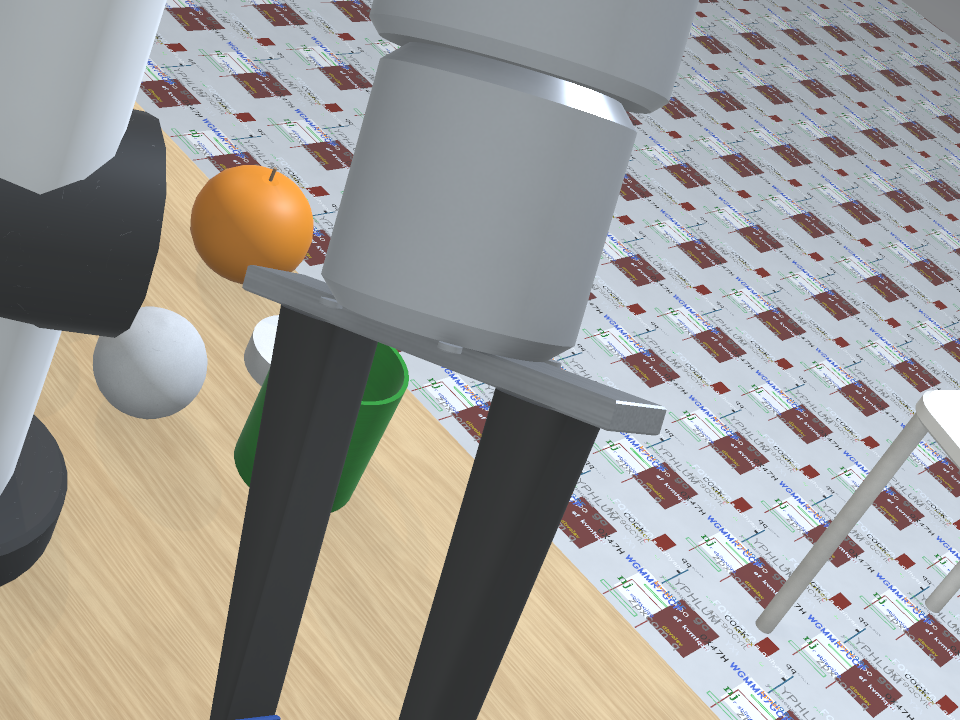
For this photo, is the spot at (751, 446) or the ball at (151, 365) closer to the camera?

The ball at (151, 365)

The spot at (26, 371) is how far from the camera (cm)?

75.4 cm

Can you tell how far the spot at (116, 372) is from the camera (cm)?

91.4 cm

